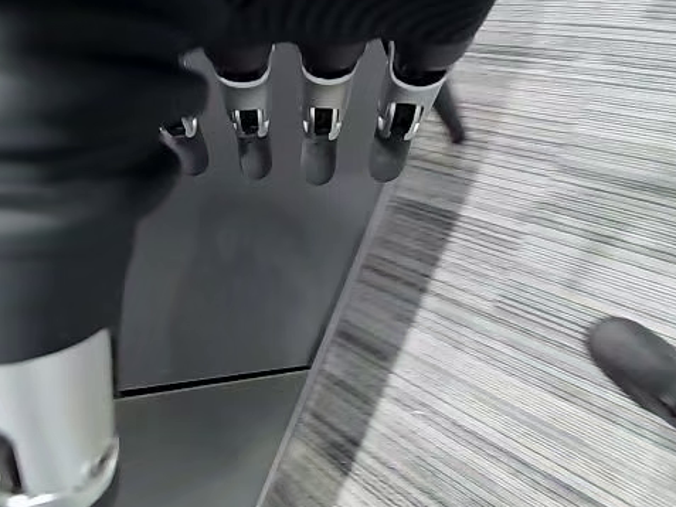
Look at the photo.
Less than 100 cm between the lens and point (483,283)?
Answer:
yes
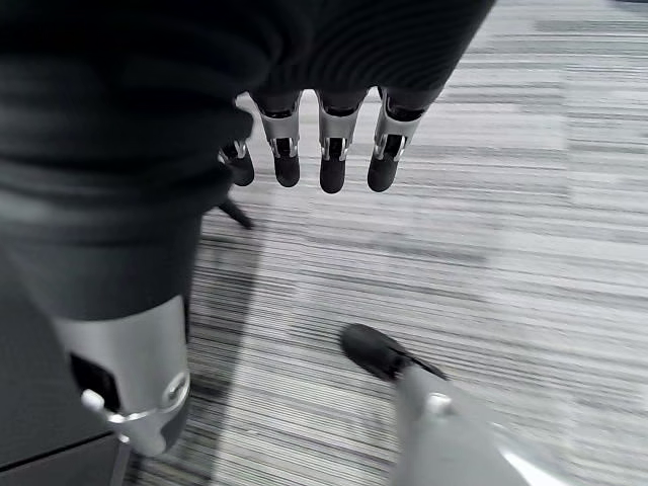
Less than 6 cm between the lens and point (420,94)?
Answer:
no
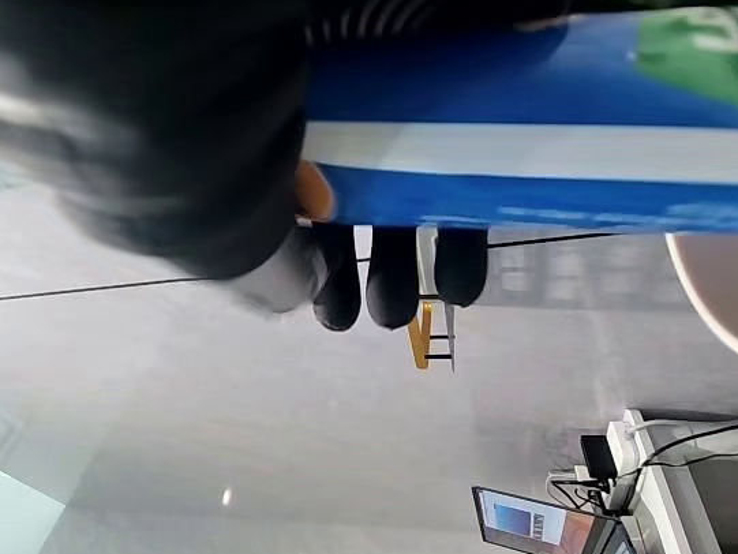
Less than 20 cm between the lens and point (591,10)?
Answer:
yes
